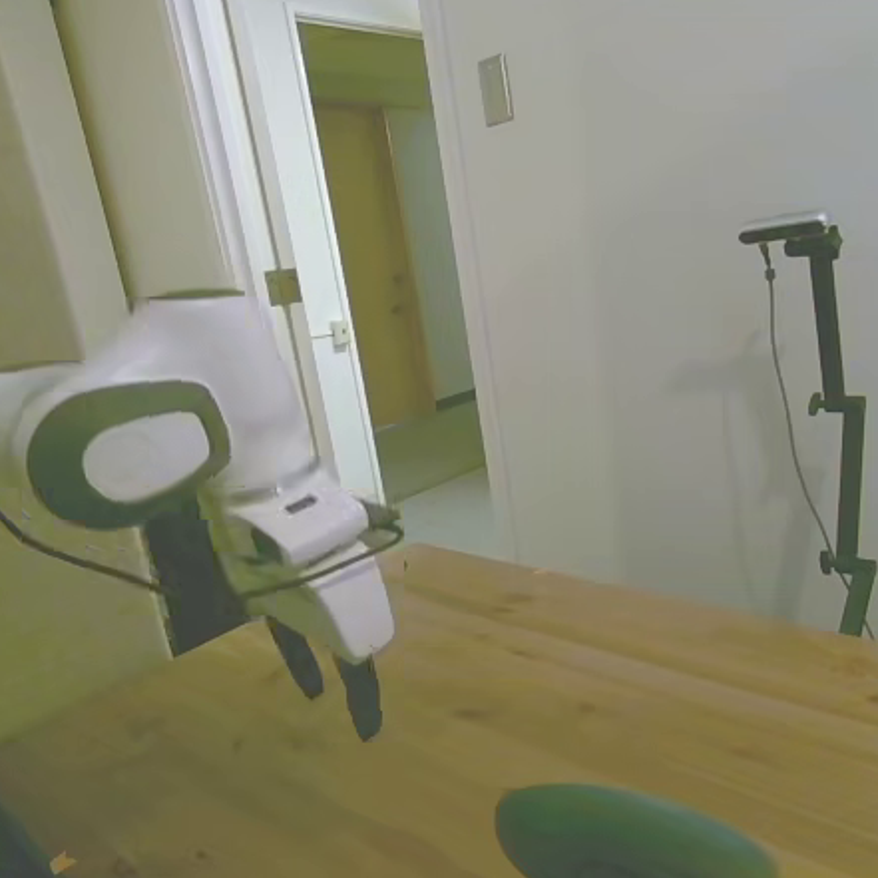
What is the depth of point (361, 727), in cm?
60.5
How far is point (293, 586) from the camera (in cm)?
57.0
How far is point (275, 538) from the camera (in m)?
0.51
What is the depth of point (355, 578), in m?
0.53
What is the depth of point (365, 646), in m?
0.53
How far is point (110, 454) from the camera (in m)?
0.45
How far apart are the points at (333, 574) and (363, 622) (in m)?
0.04
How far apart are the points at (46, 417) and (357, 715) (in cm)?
30.2
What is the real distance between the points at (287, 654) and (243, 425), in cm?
23.2
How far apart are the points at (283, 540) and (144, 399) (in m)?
0.12
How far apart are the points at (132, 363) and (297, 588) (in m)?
0.19
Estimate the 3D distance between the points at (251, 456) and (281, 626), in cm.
18.6
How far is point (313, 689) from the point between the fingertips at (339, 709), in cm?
4.0
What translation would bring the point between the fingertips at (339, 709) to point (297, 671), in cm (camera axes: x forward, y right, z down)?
1.3, -3.8, -2.8
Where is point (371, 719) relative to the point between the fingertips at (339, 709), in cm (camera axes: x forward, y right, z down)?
-3.7, 3.4, -0.4
